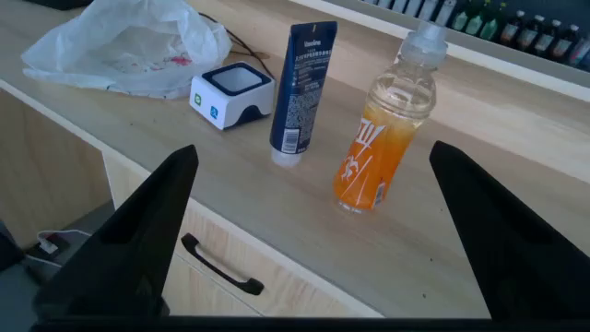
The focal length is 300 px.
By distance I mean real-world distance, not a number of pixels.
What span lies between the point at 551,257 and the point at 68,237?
1663mm

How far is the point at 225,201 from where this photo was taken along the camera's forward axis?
15.18 inches

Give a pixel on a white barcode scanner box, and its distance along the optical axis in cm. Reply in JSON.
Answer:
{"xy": [232, 93], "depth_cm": 46.9}

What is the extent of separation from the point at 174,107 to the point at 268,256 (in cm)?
31.9

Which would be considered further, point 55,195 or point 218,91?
point 55,195

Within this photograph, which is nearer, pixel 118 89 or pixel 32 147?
pixel 118 89

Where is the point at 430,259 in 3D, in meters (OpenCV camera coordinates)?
(0.166, 0.116, 0.374)

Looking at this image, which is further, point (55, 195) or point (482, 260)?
point (55, 195)

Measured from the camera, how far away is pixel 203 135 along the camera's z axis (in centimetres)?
47.6

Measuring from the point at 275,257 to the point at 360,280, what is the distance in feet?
0.33

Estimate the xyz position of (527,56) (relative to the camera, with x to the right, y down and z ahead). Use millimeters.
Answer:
(400, -187, 521)

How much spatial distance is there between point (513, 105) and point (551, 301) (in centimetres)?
62.3

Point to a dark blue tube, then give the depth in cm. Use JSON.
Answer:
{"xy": [301, 87], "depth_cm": 36.7}

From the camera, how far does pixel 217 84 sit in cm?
48.3

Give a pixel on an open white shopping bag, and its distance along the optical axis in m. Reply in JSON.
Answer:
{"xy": [129, 46], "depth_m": 0.657}

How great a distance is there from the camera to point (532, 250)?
0.07 m

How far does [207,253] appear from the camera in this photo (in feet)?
1.34

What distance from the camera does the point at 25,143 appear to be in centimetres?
106.4

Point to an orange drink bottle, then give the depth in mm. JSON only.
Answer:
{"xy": [384, 124], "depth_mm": 314}

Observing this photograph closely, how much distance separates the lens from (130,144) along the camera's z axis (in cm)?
43.0

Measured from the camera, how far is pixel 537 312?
6.9 centimetres
